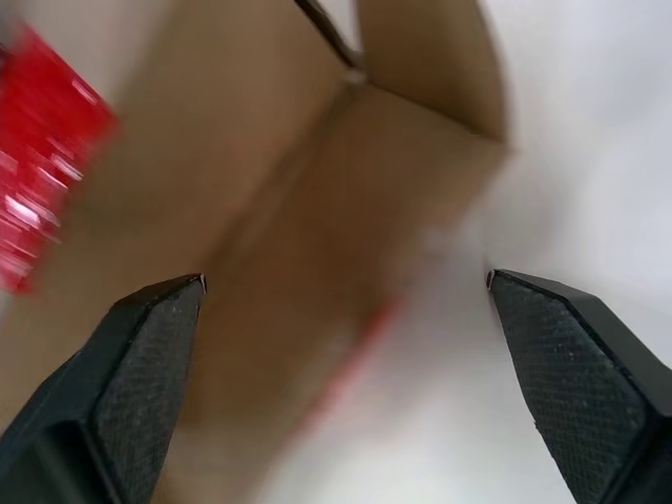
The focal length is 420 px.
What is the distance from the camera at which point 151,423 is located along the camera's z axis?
70 mm

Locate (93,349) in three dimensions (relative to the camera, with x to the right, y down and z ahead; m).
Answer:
(-0.036, 0.015, 0.063)

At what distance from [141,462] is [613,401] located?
0.240 ft

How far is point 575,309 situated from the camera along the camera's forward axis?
7.0cm

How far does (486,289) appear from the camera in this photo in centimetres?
10.3

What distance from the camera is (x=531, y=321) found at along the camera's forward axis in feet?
0.27

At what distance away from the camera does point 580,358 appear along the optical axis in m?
0.07

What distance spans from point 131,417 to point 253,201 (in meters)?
0.09

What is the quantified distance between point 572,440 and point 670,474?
15 millimetres

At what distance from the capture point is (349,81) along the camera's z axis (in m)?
0.14

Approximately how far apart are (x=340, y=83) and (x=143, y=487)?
0.402ft

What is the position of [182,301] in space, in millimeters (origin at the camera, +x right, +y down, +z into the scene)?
(-31, 10, 86)

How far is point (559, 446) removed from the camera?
0.237ft

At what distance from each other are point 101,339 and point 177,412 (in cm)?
2.5

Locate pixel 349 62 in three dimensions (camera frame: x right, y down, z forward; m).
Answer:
(0.006, -0.061, 0.133)

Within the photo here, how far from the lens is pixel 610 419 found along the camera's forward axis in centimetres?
6.1

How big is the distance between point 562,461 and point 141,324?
0.08 metres

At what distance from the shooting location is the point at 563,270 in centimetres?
10.1
